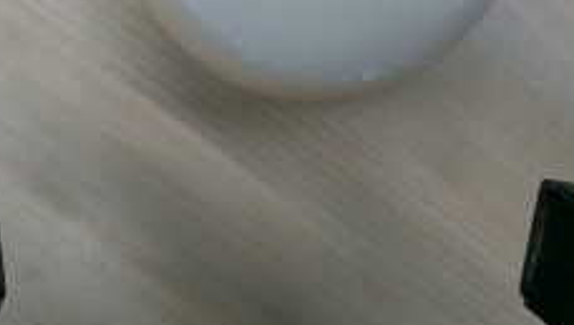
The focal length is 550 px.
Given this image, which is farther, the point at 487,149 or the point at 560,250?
the point at 487,149

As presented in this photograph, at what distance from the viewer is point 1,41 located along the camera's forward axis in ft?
0.385

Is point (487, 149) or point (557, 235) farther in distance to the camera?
point (487, 149)

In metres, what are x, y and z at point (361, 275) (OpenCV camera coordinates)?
(0.017, 0.027, 0.135)

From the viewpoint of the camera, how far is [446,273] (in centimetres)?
13.7

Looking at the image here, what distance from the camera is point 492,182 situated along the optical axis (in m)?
0.136

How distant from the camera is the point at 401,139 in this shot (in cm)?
13.2

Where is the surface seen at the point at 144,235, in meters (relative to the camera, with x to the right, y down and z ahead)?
(-0.034, 0.017, 0.127)

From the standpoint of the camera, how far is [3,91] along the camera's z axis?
119mm

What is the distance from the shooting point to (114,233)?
4.97 inches

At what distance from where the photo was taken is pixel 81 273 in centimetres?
12.6

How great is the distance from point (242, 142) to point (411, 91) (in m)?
0.040

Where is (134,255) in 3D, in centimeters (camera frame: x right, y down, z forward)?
(-3.7, 2.2, 12.7)

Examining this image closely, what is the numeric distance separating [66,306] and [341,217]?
0.228 feet

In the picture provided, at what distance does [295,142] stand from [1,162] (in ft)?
0.227

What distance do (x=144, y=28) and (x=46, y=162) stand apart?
0.039 metres

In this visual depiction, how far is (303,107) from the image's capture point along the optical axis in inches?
5.05

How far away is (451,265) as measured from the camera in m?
0.137

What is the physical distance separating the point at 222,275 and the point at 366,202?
0.038m

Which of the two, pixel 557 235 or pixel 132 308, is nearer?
pixel 557 235
